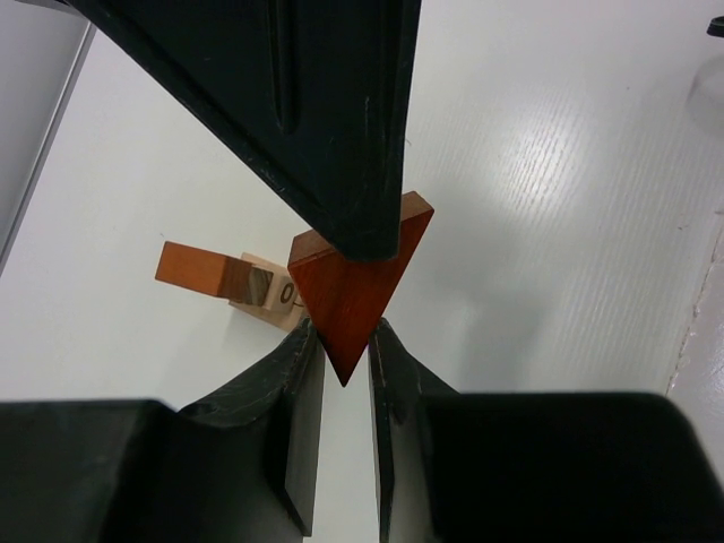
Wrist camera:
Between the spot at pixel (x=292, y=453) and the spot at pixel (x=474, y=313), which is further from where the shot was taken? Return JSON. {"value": "spot at pixel (x=474, y=313)"}
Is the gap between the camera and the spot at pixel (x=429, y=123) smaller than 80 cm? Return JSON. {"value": true}
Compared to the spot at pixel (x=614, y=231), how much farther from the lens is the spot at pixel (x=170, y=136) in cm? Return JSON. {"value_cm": 17.1}
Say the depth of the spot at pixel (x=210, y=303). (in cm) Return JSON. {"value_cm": 42.6}
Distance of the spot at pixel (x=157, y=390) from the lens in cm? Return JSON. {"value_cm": 43.2}
